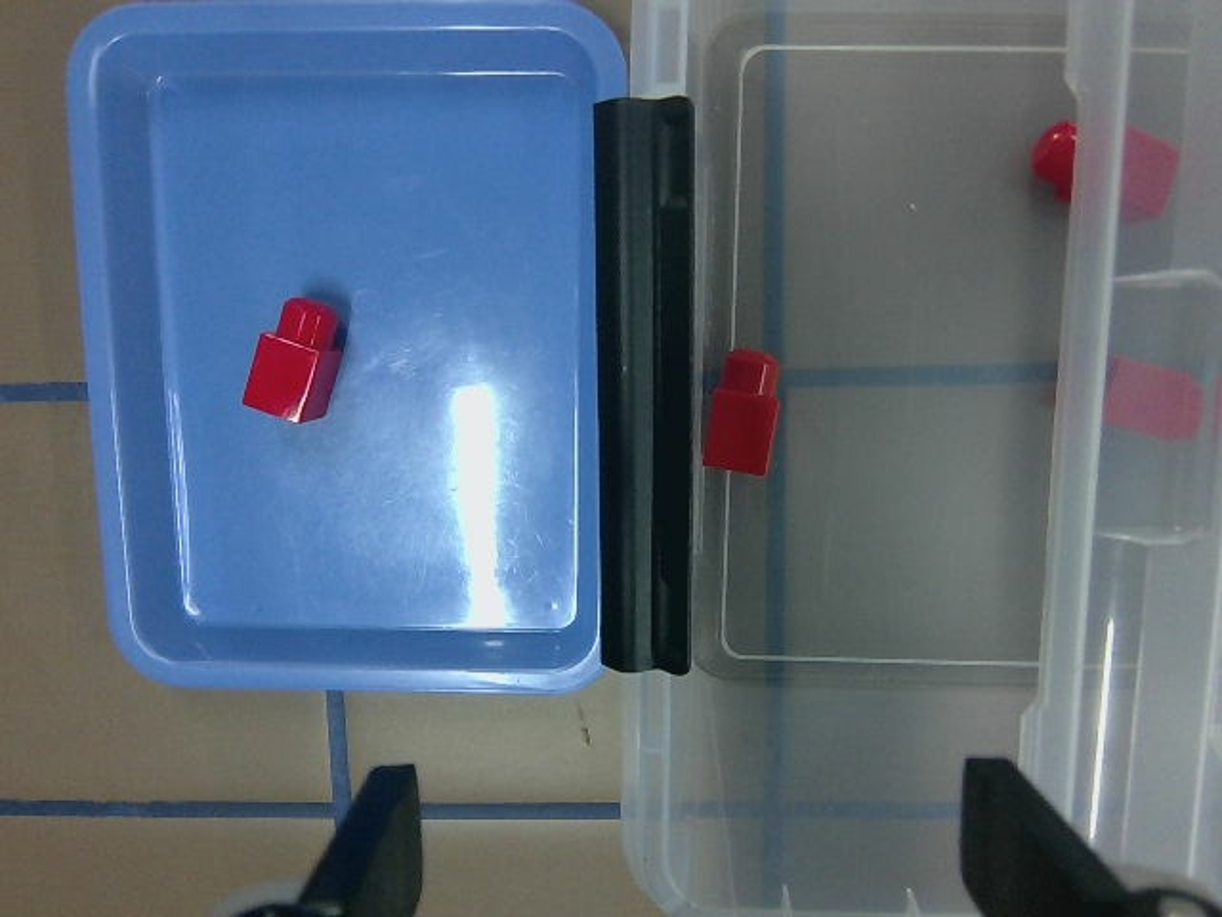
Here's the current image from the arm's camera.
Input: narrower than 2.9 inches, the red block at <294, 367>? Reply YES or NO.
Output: YES
